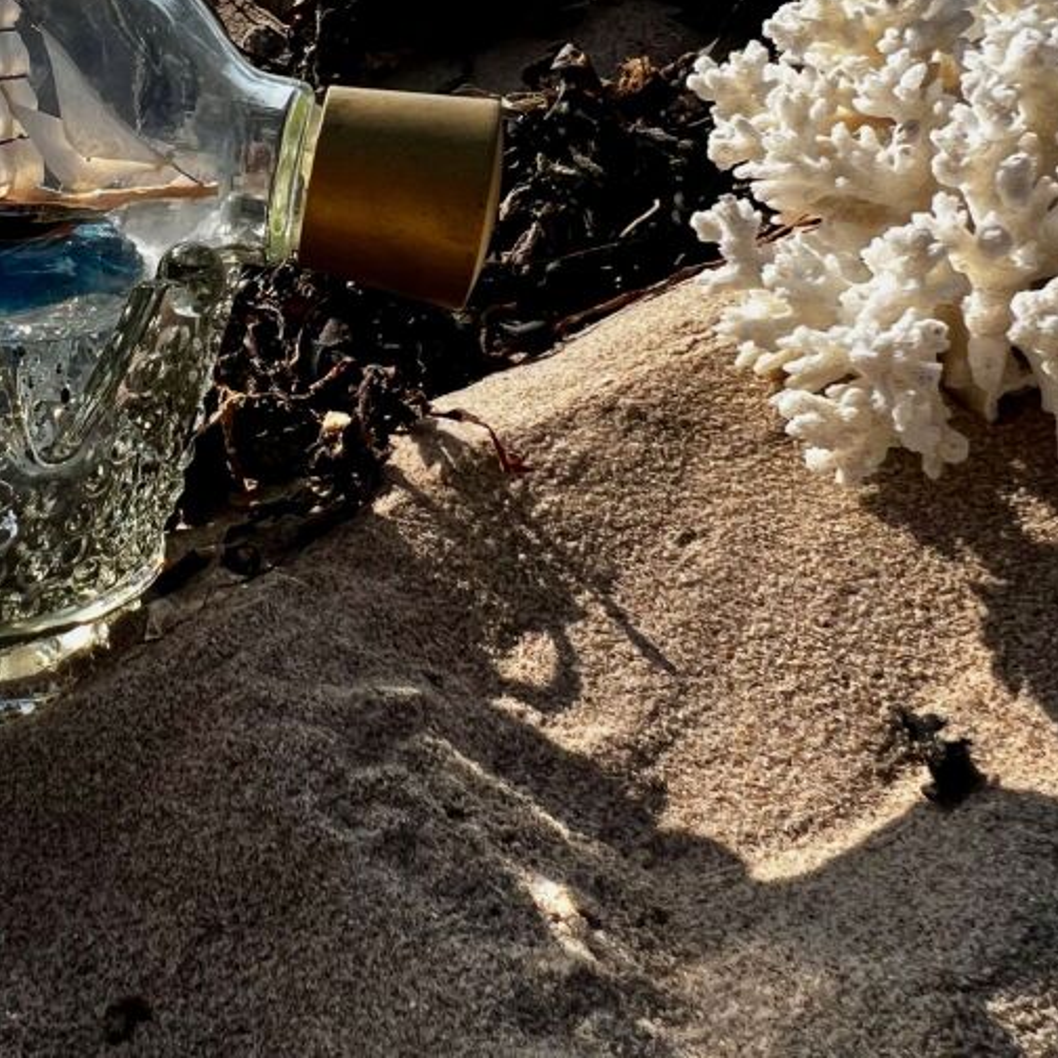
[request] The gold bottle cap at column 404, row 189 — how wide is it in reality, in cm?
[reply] Around 2.6 cm, I'd say.
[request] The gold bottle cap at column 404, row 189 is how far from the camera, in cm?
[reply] The gold bottle cap at column 404, row 189 sits about 35.0 cm away.
